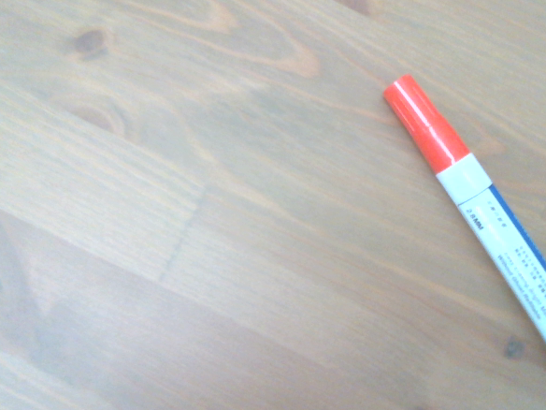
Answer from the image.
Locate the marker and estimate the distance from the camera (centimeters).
x=478, y=208, 22 cm

